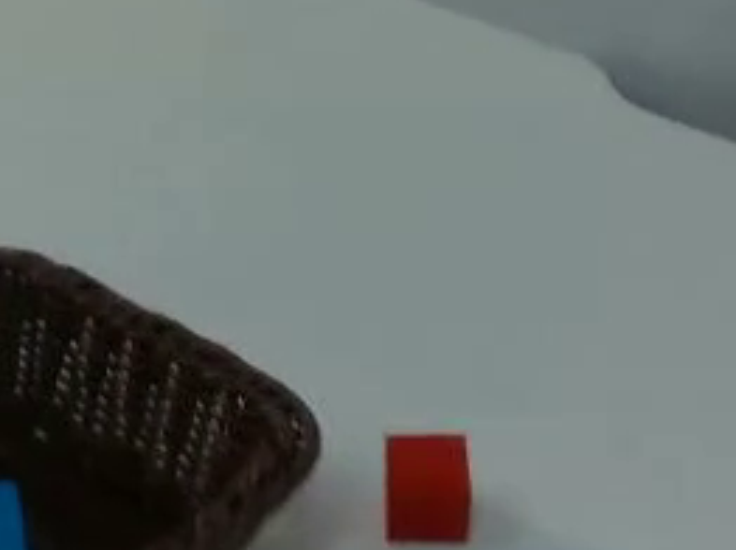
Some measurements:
width across the red block (cm):
2.9
viewer distance to the red block (cm):
60.6
